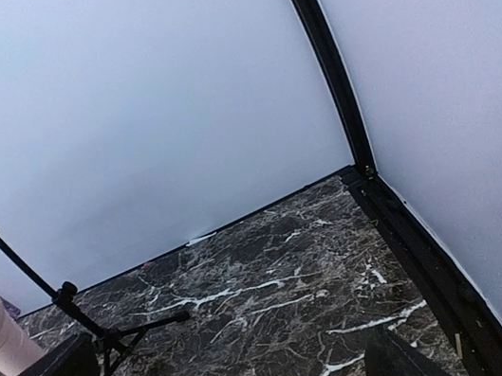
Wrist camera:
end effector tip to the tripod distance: 389 millimeters
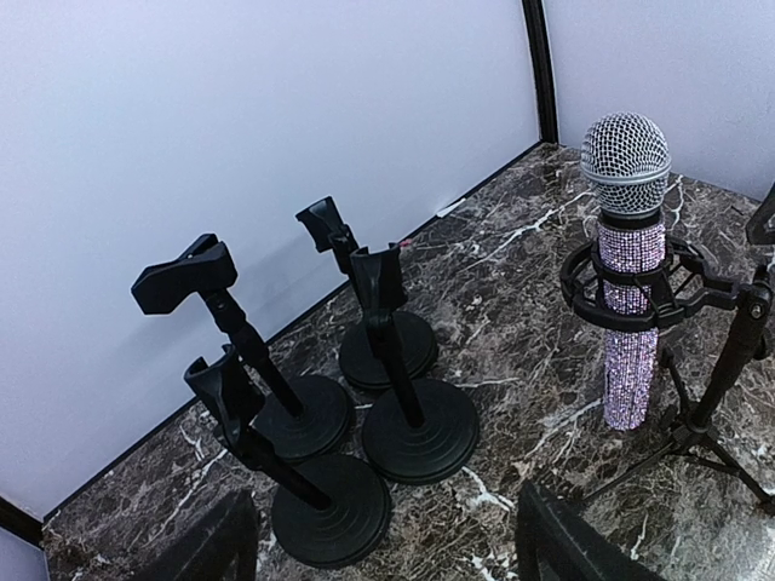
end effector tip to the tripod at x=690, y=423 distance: 279 millimeters
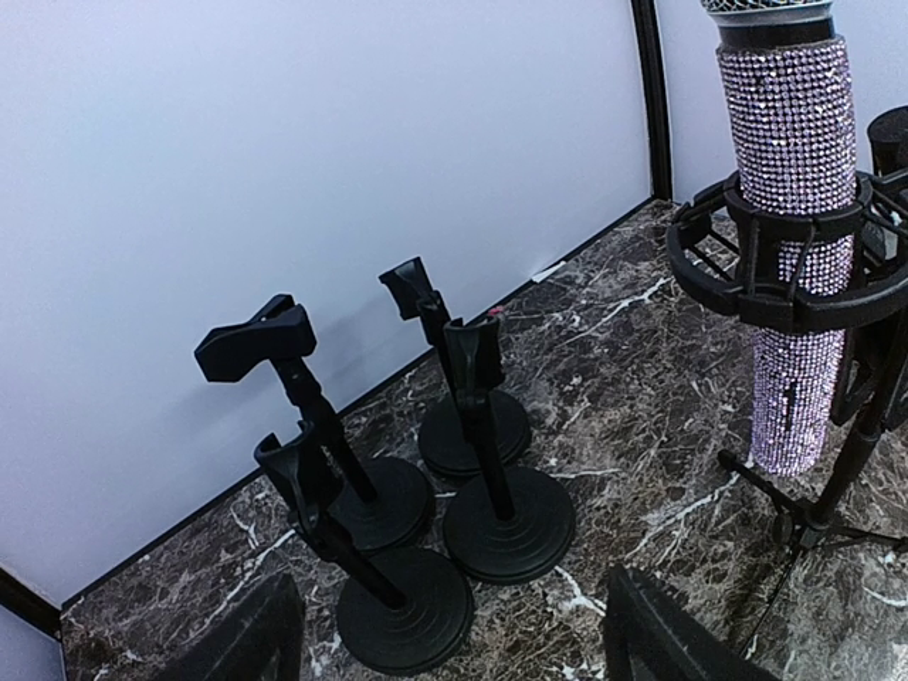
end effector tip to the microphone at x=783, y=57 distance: 160 millimeters
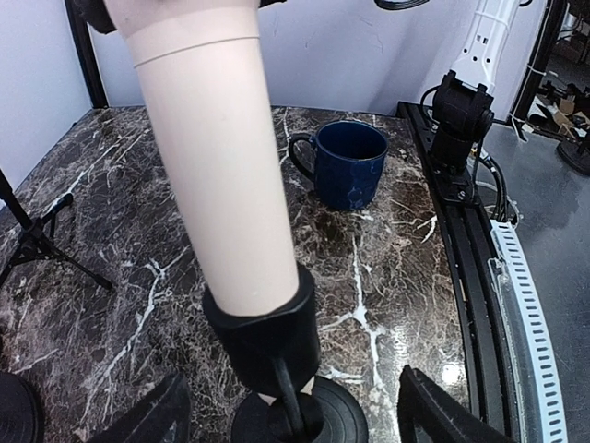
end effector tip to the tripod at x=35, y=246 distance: 352 millimeters
